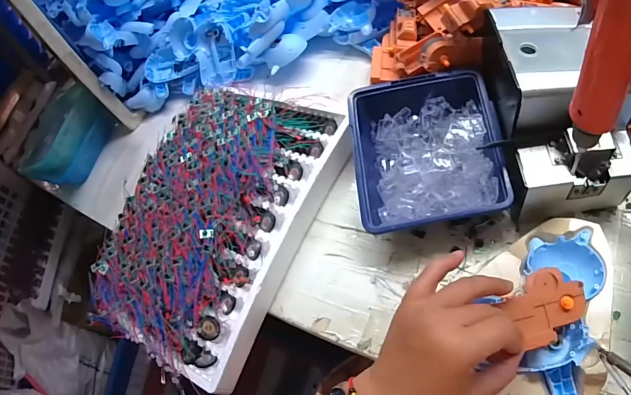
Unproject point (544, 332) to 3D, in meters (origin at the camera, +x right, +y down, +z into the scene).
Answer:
(0.172, 0.101, 0.258)

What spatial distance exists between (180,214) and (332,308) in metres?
0.221

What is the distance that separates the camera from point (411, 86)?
418mm

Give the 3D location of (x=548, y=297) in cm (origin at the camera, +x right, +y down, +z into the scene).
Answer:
(17.7, 7.5, 26.7)

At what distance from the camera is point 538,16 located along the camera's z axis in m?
0.329

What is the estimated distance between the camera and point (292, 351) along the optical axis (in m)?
1.207

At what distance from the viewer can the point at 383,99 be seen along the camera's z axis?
0.444 metres

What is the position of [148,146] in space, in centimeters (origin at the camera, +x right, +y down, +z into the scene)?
(-30.8, -10.1, 68.3)

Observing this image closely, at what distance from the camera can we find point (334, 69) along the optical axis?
57.9cm

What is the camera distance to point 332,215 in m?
0.457

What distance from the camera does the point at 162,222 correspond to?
487 millimetres

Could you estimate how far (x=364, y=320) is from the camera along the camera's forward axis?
0.385 m

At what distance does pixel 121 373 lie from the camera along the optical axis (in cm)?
84.0
